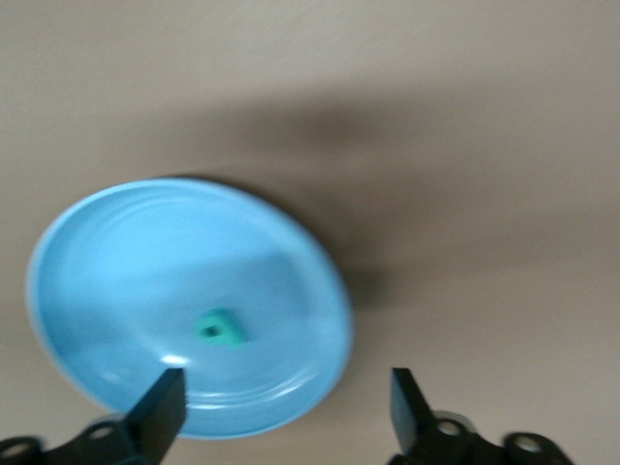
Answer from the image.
Prompt: What is the full left/right, up/down, forward/back move of the jaws toward the blue plate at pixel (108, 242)?
Options: 4.6 inches left, 2.1 inches up, 2.8 inches forward | 4.6 inches right, 2.1 inches up, 2.8 inches forward | 4.6 inches right, 2.1 inches down, 2.8 inches forward | 4.6 inches left, 2.1 inches down, 2.8 inches forward
Response: 4.6 inches left, 2.1 inches up, 2.8 inches forward

